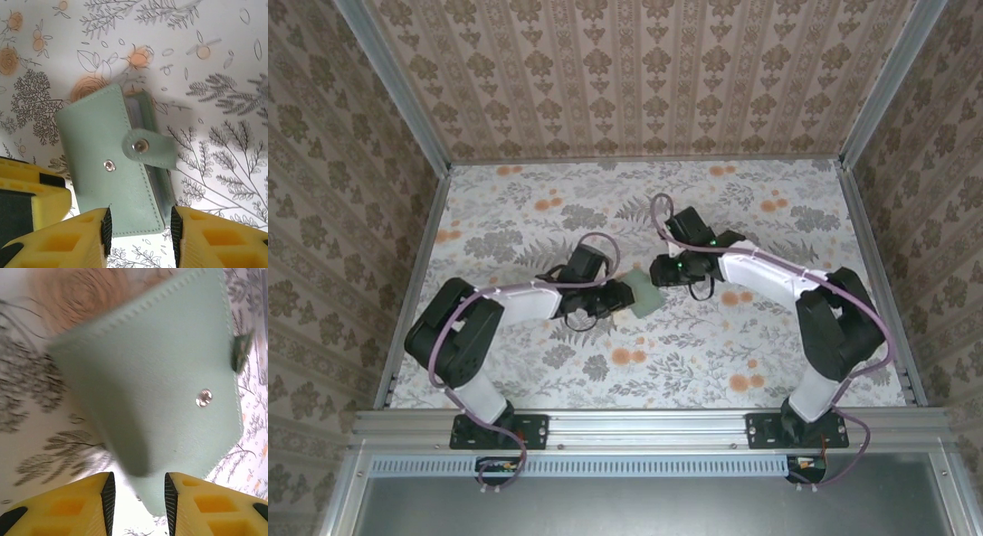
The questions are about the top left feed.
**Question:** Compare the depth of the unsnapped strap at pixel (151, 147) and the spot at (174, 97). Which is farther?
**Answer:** the spot at (174, 97)

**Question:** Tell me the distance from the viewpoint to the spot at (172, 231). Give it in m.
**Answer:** ~0.093m

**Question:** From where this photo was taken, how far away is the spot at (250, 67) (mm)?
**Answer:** ~142mm

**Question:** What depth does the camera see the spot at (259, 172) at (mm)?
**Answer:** ~143mm

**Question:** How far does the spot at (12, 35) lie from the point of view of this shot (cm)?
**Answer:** ~21.8cm

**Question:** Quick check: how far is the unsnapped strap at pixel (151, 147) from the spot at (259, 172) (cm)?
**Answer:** ~7.5cm

